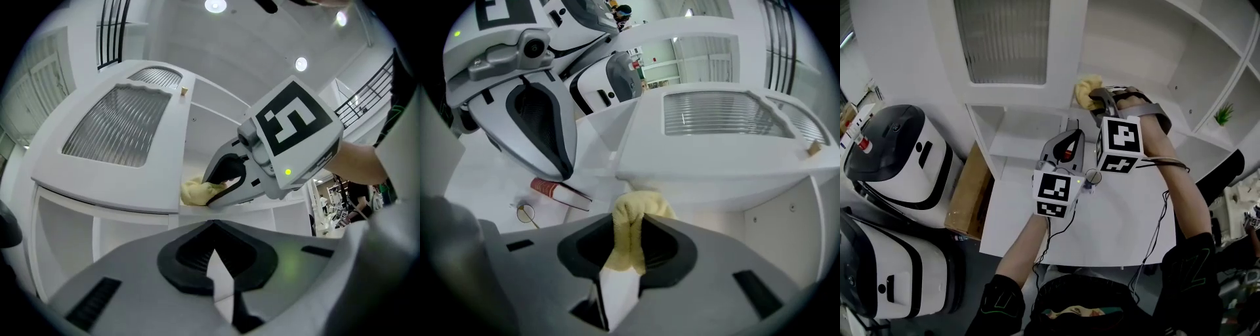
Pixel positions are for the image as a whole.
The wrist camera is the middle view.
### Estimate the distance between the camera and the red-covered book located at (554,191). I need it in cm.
It's 24.9 centimeters away.

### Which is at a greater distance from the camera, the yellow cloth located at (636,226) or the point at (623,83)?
I think the point at (623,83).

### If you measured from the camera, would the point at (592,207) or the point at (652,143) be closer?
The point at (652,143) is closest.

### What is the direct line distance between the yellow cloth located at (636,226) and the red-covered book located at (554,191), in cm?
Roughly 27.8 centimeters in a straight line.

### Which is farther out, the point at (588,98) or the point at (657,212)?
The point at (588,98) is farther.

